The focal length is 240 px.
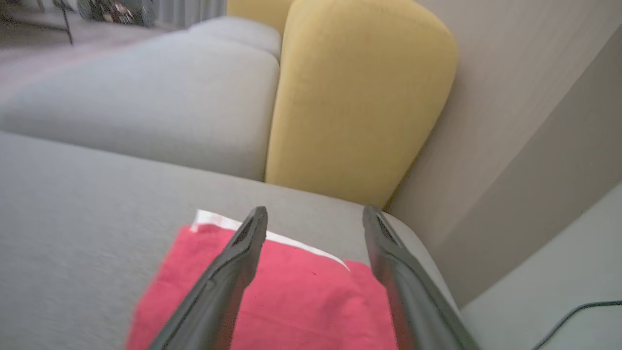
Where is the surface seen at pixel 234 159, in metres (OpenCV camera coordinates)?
(-0.176, -0.081, 0.552)

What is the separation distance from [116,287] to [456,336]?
268 millimetres

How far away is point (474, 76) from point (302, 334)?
50.2 cm

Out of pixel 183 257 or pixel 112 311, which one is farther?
pixel 112 311

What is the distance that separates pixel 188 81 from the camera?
0.67 m

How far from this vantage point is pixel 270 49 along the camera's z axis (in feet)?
4.79

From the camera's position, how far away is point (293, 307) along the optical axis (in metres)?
0.17

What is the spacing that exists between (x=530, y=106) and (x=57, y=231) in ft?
1.95

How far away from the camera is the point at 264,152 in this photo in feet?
2.02

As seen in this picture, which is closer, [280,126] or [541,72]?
[541,72]

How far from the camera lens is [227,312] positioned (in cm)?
6.8

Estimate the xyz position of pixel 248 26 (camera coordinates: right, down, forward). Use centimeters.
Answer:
(-49.2, -130.5, 183.2)

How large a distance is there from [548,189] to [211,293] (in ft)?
1.62

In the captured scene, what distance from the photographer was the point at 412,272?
2.93 inches

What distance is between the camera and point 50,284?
0.20 meters

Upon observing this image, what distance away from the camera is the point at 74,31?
73.61 inches

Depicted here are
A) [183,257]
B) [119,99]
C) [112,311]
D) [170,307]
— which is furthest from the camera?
[119,99]
